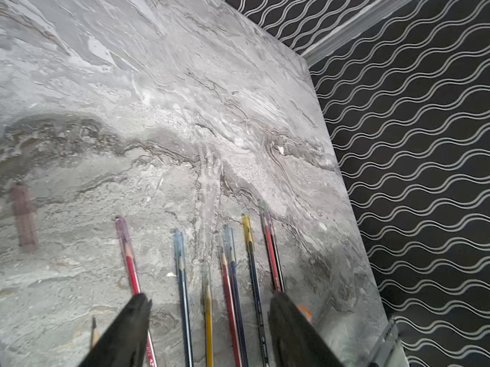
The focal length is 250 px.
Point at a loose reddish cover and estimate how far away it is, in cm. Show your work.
Location: (25, 219)
Edge pixels: (16, 184), (31, 252)
Size in pixels = √((31 − 16)² + (252 − 184)²) = 70 px
Real size ≈ 4.9 cm
Depth = focal length × real size / size in pixels = 250 × 4.9 / 70 = 17.5 cm
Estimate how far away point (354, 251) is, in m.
0.582
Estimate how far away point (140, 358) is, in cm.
8.6
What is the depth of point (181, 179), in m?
0.298
